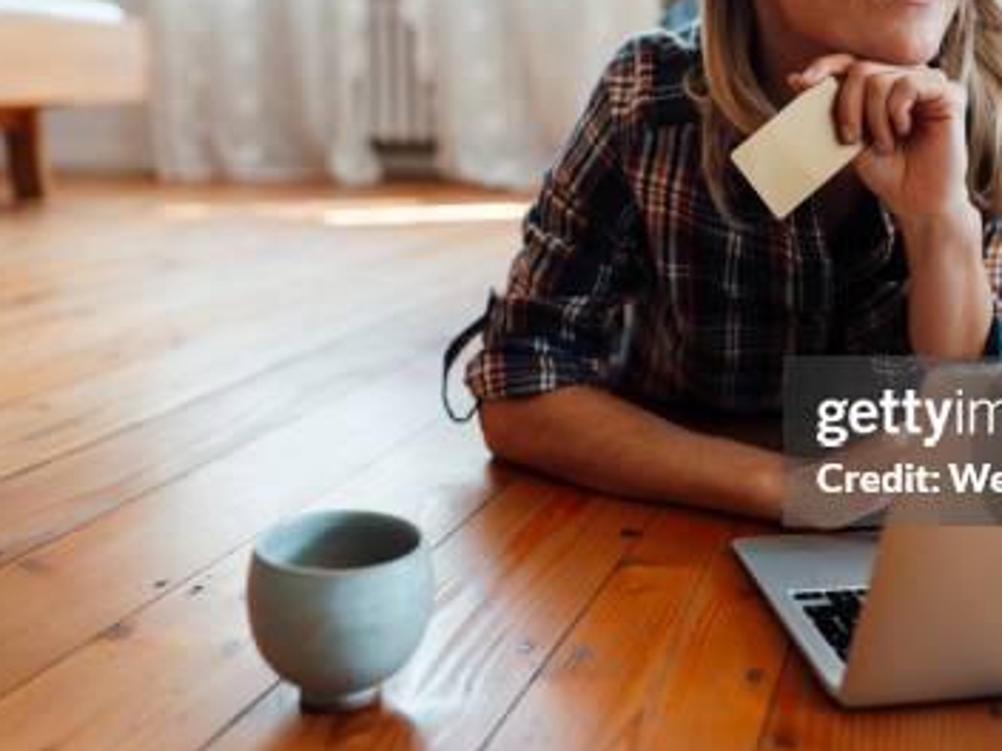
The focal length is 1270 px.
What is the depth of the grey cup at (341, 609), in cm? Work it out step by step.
Endpoints: (339, 508), (339, 709)
Real size: about 9.8 cm
Size in pixels = 709 - 508 = 201 px
Depth = focal length * real size / size in pixels = 1270 * 9.8 / 201 = 61.9 cm
